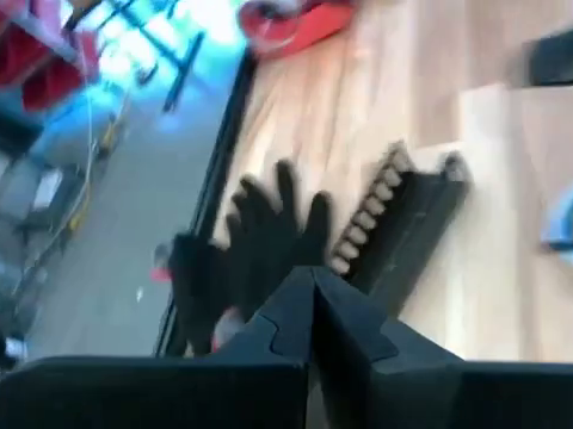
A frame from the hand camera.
distance the spot at (222, 54) and the spot at (170, 112)
Use m. Round it. Answer in JSON.
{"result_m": 0.6}
what depth is the spot at (23, 228) at
Use m. Round it. Answer in JSON.
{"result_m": 3.0}
Tell me the distance from the camera to the spot at (170, 112). Use m. Round it. Answer in JSON.
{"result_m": 2.7}
When you look at this photo, can you tell me which of the two, the spot at (529, 278) or the spot at (222, 54), is positioned farther away from the camera that took it? Answer in JSON.
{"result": "spot at (222, 54)"}
What's the distance from my viewpoint to the spot at (119, 157)? Use m. Round it. Answer in JSON.
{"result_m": 2.8}
Give me the direct distance from the spot at (534, 116) to the spot at (23, 228). Use m. Round it. Answer in JSON.
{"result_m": 3.6}
